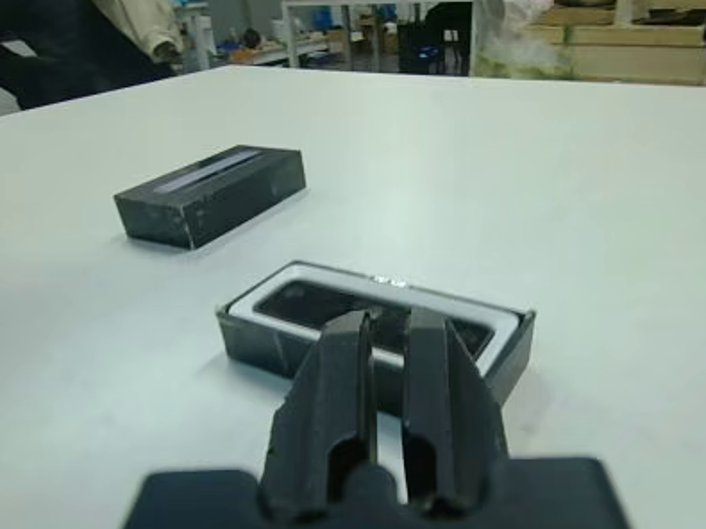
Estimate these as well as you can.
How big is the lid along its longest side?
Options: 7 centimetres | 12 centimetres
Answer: 12 centimetres
